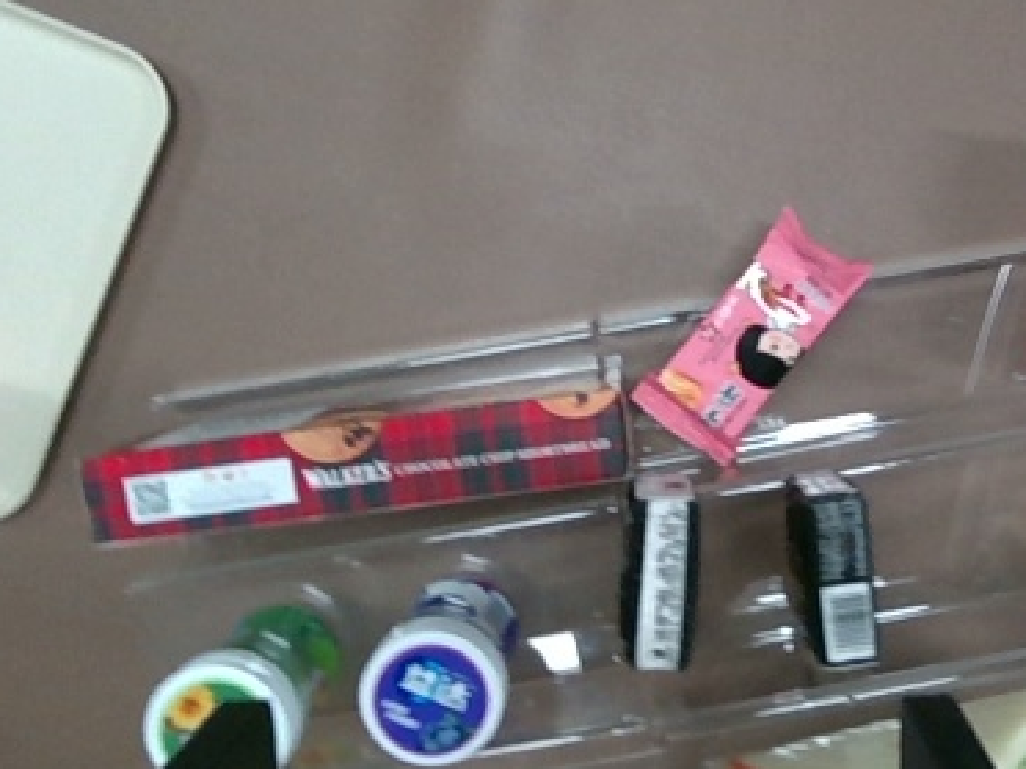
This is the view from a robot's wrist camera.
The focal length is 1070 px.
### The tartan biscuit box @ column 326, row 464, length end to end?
About 237 mm.

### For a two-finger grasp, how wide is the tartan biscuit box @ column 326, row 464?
About 45 mm.

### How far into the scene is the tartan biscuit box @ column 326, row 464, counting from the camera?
About 464 mm.

